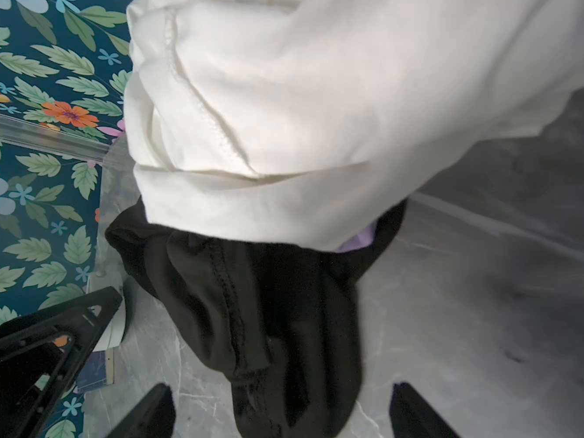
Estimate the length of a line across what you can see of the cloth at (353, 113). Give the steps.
True size ≈ 18.5 cm
Edge pixels: (125, 113), (559, 113)
Size in pixels = 559 - 125 = 434 px
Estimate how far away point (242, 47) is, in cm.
9.3
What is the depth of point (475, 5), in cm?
7.2
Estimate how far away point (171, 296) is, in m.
0.175
